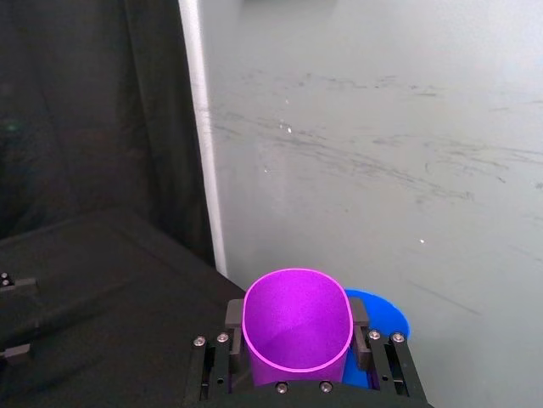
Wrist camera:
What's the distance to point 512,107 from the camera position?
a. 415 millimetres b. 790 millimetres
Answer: a
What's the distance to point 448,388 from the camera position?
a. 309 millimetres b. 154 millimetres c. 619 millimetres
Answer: c
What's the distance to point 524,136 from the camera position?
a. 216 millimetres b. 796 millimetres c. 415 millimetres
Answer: c
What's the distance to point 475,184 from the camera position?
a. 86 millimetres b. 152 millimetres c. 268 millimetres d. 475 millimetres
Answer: d
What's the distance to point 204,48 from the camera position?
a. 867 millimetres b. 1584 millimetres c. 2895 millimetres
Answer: a
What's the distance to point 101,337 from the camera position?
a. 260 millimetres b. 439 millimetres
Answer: b
